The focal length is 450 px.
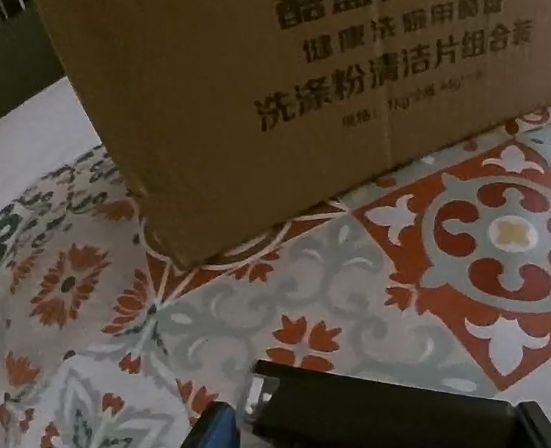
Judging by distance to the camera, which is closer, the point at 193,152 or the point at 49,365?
the point at 193,152

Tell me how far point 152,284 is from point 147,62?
0.10 meters

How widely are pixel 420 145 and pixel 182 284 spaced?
12.1 cm

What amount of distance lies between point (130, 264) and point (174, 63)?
10.8cm

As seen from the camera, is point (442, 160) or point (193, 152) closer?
point (193, 152)

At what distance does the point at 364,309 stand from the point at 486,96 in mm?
118

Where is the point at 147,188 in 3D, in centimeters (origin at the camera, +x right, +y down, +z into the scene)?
(-4.6, -1.3, 15.9)

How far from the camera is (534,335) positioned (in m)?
0.13

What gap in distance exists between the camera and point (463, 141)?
0.21 metres

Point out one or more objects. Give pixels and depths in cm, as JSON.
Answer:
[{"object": "black bar", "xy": [378, 432], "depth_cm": 9.7}]

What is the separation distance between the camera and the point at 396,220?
0.18m

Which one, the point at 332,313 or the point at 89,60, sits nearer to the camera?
the point at 89,60

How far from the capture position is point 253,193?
0.584 feet

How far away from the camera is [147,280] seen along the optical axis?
0.20 meters

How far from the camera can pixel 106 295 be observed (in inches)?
7.85

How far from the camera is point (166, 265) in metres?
0.20

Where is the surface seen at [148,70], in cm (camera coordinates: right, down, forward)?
(-4.1, -4.8, 13.3)

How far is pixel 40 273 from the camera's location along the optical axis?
0.763ft
